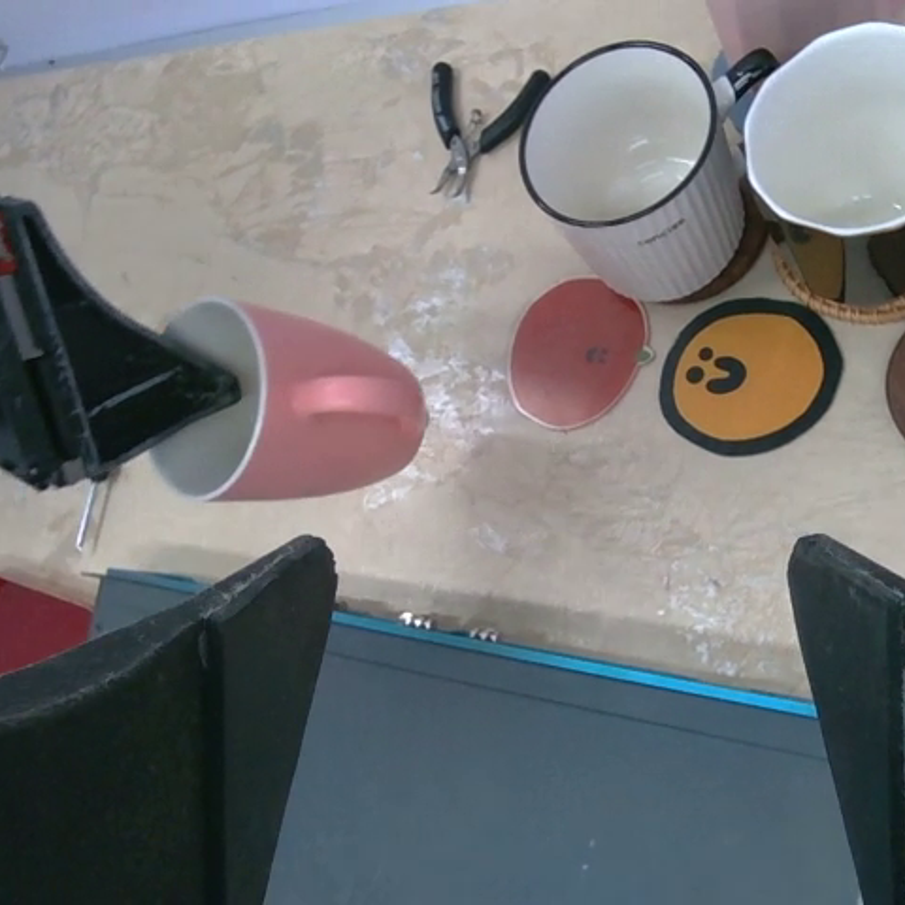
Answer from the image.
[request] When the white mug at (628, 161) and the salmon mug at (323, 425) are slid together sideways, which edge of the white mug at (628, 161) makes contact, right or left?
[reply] left
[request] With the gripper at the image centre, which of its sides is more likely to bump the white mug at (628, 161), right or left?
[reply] right
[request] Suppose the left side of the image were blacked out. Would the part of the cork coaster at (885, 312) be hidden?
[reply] no
